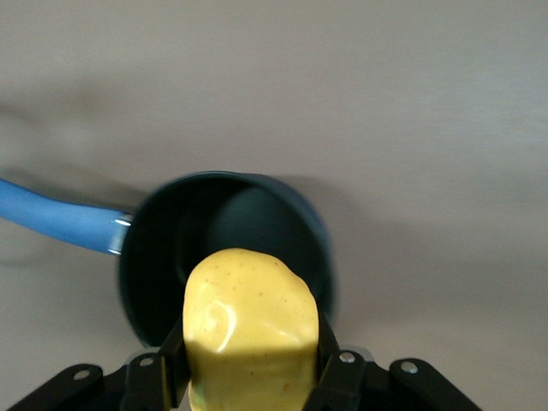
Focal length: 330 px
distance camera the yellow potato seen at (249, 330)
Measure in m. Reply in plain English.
Looks like 0.126 metres.
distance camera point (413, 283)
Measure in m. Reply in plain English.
Looks like 0.299 metres.
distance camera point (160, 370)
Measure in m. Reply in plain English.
Looks like 0.108 metres.
